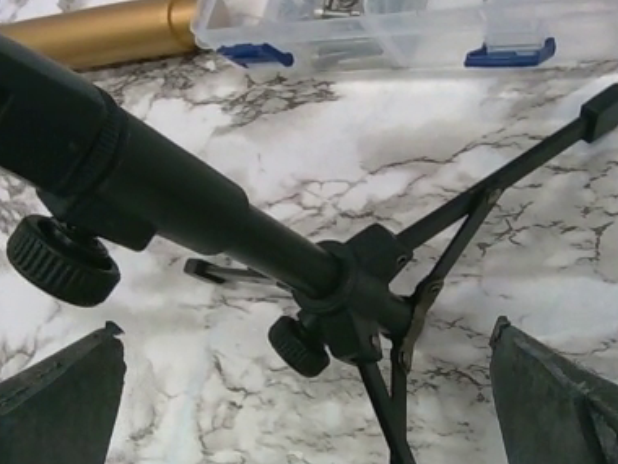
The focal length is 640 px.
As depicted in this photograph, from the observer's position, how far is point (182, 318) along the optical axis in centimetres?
30.7

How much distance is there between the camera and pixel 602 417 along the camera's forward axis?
88 mm

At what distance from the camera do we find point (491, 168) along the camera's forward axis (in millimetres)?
249

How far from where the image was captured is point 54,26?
39.3 centimetres

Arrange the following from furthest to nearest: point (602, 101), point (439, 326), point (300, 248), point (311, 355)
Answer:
point (439, 326) → point (602, 101) → point (311, 355) → point (300, 248)

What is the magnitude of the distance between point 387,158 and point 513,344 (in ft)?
0.515

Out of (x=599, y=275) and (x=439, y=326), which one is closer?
(x=599, y=275)

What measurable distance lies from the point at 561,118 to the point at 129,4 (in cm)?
24.7

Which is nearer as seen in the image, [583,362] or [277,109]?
[583,362]

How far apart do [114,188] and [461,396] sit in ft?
0.512

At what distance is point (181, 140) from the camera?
35.0cm

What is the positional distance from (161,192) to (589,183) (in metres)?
0.166

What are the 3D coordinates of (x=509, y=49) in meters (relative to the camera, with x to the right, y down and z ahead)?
(0.072, -0.065, 0.227)

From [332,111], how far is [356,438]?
0.486 ft

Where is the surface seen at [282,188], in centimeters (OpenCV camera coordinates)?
(-1.2, -2.0, 30.1)

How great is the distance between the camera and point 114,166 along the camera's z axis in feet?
0.377

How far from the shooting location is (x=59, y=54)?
397mm

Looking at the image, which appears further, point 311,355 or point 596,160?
point 596,160

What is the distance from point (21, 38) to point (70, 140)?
1.142 ft

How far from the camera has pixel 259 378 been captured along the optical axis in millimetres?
273

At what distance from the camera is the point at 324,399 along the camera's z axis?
253mm

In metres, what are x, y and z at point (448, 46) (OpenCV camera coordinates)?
(0.055, -0.074, 0.255)

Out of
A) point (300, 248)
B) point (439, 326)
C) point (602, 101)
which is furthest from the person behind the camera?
point (439, 326)
